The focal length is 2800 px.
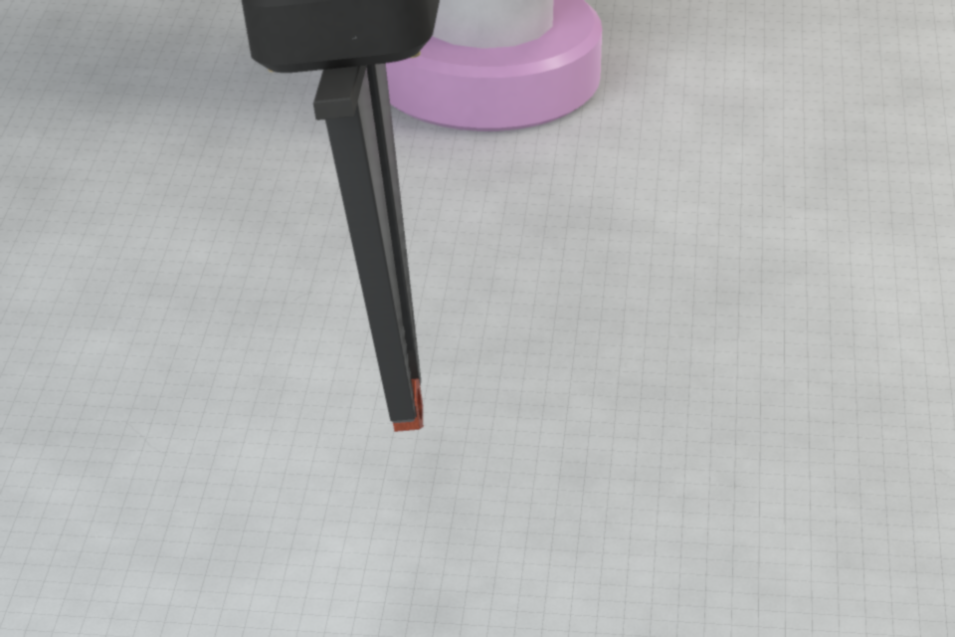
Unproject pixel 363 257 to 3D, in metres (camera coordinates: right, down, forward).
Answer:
(-0.035, -0.019, 0.856)

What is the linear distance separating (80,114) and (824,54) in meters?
0.380

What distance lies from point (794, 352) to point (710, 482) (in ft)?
0.345

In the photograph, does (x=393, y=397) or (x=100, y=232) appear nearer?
(x=393, y=397)

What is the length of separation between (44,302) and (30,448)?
11.3 centimetres

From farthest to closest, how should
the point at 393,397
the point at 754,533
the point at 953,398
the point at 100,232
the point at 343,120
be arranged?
the point at 100,232 → the point at 953,398 → the point at 754,533 → the point at 393,397 → the point at 343,120

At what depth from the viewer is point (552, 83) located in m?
1.354

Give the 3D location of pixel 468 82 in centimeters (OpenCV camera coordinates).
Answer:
(-0.5, -11.3, 134.3)

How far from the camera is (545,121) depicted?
1.365 metres

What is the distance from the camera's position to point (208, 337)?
1.198 metres

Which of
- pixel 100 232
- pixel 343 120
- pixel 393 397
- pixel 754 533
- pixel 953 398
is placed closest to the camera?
pixel 343 120

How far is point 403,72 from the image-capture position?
1.358 m

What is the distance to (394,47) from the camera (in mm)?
824

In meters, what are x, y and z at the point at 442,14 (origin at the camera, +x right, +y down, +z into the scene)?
(-0.017, -0.148, 1.359)

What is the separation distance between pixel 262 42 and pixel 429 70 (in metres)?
0.523

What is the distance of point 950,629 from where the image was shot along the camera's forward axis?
103.2 cm

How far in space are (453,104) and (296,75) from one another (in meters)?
0.101

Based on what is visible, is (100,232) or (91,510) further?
(100,232)

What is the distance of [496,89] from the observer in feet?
4.411

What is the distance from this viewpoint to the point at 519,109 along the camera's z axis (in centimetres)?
135.3

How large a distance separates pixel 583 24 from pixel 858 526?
38.5 cm

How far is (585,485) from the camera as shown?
43.62 inches
